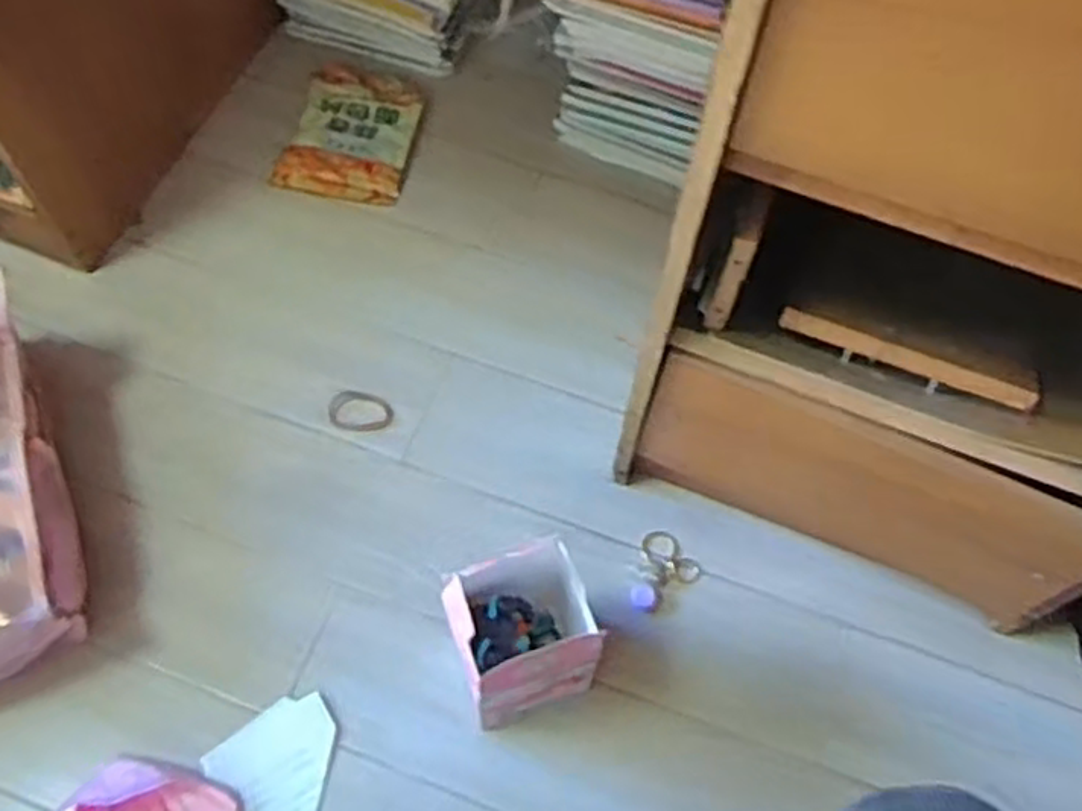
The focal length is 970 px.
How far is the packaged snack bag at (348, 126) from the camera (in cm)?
111.0
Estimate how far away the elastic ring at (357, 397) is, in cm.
95.2
